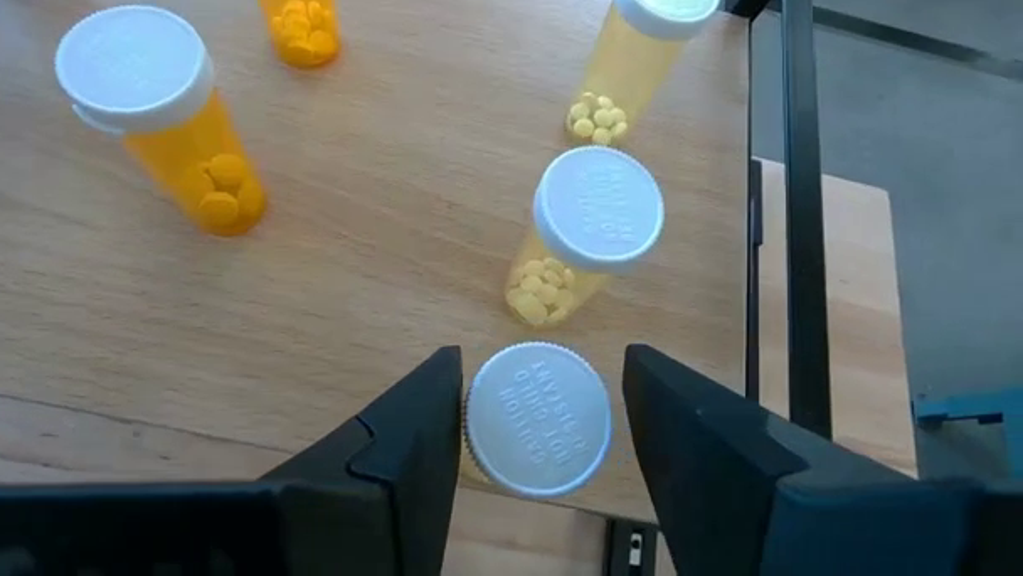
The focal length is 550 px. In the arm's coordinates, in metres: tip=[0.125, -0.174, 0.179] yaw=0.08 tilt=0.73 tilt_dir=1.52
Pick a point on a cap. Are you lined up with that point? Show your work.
Cap: pixel (599, 211)
Spot straight below the gripper: (517, 400)
Gap right in the picture: about 0.007 m
Gap up in the picture: about 0.030 m
Picture right, in the arm's axes = (cos(yaw), sin(yaw)) = (cos(0.08), sin(0.08)) = (0.997, 0.080)
Picture up, in the arm's axes = (-sin(yaw), cos(yaw)) = (-0.080, 0.997)
Move = gap right * picture right + gap up * picture up = 0.007 * (0.997, 0.080) + 0.030 * (-0.080, 0.997) = (0.005, 0.030) m
New position = tip + move = (0.125, -0.174) + (0.005, 0.030) = (0.130, -0.144) m
Length of the move = sqrt(0.005^2 + 0.030^2) = 0.030 m
Lined up (within 0.02 m)? 0.030 >= 0.02, so no
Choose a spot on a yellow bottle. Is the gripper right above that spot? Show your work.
Yellow bottle: pixel (132, 56)
Spot straight below the gripper: (517, 400)
Gap right in the picture: about -0.086 m
Gap up in the picture: about 0.056 m
Picture right, in the arm's axes = (cos(yaw), sin(yaw)) = (cos(0.08), sin(0.08)) = (0.997, 0.080)
Picture up, in the arm's axes = (-sin(yaw), cos(yaw)) = (-0.080, 0.997)
Move = gap right * picture right + gap up * picture up = -0.086 * (0.997, 0.080) + 0.056 * (-0.080, 0.997) = (-0.090, 0.049) m
New position = tip + move = (0.125, -0.174) + (-0.090, 0.049) = (0.035, -0.125) m
Length of the move = sqrt((-0.090)^2 + 0.049^2) = 0.102 m
Lined up (within 0.02 m)? 0.102 >= 0.02, so no
